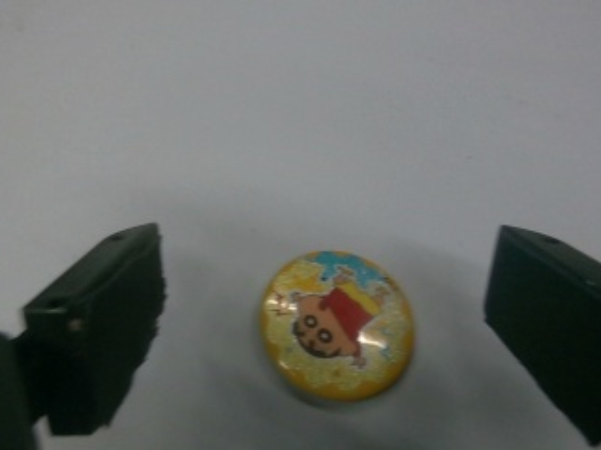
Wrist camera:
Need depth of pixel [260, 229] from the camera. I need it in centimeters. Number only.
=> 14.0
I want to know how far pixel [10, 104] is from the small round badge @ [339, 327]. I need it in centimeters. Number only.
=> 16.0
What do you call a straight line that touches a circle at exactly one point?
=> It is called a tangent.
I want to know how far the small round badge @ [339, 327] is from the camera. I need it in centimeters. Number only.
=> 11.9
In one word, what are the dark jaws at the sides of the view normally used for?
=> Gripping
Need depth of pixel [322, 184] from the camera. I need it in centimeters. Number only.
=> 15.2
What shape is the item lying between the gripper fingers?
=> Round, like a disc
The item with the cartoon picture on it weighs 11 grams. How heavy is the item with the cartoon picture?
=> 11 grams
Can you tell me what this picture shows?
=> A small, shiny yellow badge with a cartoon character on it lies on a pale surface between two dark gripper fingers.
